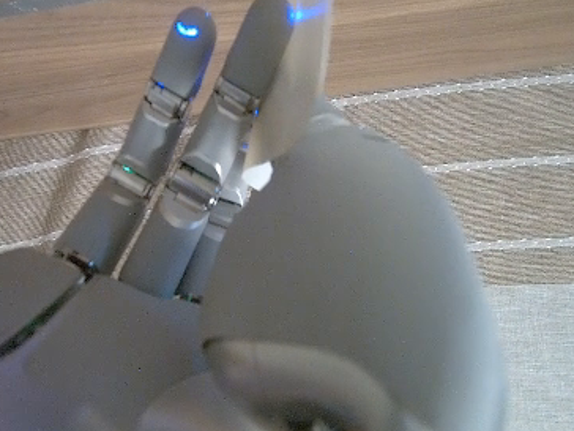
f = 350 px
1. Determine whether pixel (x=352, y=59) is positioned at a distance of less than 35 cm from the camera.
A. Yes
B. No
B
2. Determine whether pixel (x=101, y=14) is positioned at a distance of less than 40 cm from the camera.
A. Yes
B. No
A
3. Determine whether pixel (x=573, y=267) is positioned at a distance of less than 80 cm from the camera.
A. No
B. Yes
B
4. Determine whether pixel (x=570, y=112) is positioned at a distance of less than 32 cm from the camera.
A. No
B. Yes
A
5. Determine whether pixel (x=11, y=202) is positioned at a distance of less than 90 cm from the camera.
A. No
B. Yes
B
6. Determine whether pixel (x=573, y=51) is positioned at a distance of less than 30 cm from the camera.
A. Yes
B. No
B
